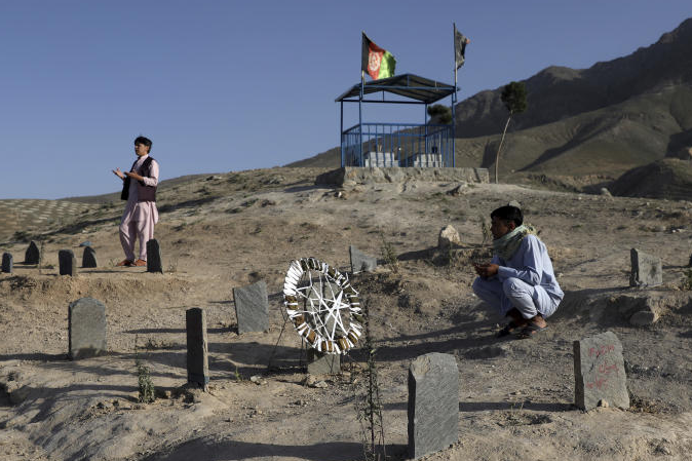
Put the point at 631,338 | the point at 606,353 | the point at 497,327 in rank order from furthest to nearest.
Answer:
the point at 497,327
the point at 631,338
the point at 606,353

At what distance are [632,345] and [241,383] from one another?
3634mm

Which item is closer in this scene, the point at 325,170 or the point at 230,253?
the point at 230,253

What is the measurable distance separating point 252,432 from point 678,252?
8168 mm

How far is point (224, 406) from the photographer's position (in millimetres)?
5253

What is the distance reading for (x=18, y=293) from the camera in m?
9.33

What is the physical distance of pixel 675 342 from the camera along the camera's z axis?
5538 millimetres

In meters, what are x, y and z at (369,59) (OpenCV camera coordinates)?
(0.71, -5.09, 19.27)

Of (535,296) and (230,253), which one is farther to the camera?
(230,253)

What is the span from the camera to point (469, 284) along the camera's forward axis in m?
8.82

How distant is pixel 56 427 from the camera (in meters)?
5.21

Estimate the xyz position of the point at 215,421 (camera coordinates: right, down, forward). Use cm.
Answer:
(-100, 146, 488)

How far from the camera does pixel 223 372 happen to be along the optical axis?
6397 mm

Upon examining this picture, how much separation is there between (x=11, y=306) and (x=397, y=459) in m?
7.30

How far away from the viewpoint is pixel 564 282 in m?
8.12

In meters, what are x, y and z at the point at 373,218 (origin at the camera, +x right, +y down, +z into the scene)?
(0.65, -0.28, 14.98)

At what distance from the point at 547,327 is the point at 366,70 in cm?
1398

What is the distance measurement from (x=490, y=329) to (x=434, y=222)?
741cm

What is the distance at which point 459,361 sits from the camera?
19.5ft

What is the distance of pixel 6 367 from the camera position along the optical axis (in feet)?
22.5

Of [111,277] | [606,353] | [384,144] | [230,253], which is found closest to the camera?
[606,353]

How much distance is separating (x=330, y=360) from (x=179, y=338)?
7.59ft

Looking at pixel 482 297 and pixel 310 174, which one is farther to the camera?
pixel 310 174
